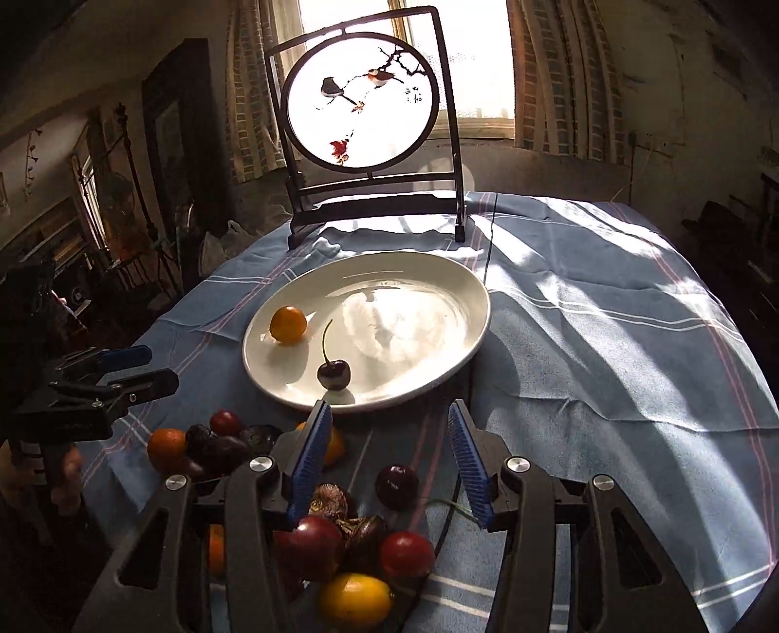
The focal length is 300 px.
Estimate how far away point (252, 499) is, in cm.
6.0
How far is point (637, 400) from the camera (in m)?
0.19
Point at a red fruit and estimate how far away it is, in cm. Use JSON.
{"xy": [407, 554], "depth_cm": 12.3}
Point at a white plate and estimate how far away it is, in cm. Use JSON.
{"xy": [409, 317], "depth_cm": 31.9}
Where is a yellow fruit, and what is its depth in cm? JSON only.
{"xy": [287, 324], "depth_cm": 29.6}
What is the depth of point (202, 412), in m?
0.26
